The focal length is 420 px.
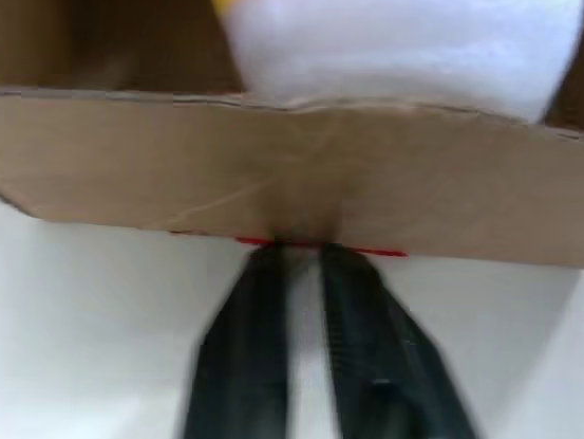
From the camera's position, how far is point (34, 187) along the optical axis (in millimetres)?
75

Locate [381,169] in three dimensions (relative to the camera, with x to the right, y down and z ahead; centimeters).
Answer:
(1.3, -0.7, 6.3)

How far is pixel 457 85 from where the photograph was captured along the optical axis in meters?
0.066

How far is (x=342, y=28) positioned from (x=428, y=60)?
1.4 centimetres

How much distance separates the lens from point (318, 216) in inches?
3.12

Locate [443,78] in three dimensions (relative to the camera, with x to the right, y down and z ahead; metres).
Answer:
(0.023, -0.022, 0.066)

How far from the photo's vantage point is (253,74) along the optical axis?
2.84 inches

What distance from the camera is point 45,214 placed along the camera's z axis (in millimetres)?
97

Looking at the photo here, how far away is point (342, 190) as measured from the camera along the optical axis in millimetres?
68

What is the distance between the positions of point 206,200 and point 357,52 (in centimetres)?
3.5

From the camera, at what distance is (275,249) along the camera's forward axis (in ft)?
0.280

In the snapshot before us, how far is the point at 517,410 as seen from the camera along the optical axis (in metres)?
0.107

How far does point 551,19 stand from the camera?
66 mm

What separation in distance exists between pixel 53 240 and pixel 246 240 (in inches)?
2.00

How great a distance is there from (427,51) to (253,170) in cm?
3.2

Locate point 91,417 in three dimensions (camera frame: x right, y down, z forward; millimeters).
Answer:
(-49, 48, 97)
